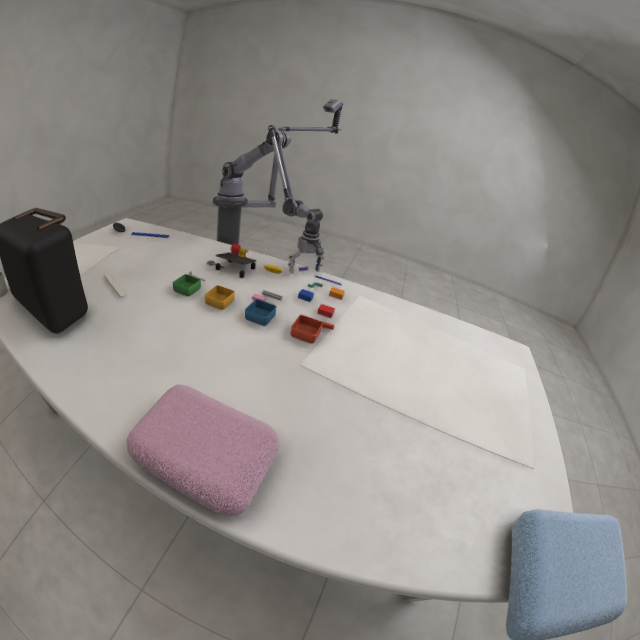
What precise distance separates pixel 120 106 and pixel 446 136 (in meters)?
4.029

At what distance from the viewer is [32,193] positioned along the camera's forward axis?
1924 mm

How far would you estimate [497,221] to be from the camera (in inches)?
114.75

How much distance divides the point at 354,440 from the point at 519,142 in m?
3.544

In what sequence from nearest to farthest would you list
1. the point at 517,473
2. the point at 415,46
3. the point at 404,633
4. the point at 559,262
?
the point at 517,473
the point at 404,633
the point at 415,46
the point at 559,262

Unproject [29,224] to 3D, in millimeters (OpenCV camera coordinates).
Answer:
(-857, -282, 540)

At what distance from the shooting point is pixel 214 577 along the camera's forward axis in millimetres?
753

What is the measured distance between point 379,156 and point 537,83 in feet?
7.128

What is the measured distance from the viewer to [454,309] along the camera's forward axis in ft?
8.955

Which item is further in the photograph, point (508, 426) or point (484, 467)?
point (508, 426)

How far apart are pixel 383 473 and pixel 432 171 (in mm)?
3292

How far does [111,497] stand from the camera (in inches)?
34.46

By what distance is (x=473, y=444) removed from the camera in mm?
623

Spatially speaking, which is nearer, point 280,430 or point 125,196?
point 280,430

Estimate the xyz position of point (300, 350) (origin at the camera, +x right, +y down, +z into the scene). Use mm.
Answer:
(-53, 83, 804)

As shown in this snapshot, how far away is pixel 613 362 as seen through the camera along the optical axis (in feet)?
7.086

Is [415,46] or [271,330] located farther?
[415,46]

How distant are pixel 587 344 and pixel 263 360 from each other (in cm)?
415.4

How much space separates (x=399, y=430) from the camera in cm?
64.0

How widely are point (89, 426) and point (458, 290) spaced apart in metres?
3.419

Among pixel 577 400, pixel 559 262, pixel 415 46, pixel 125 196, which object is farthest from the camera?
pixel 125 196

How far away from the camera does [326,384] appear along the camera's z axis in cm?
72.1

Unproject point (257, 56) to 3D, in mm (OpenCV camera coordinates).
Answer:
(-793, -3345, 2652)
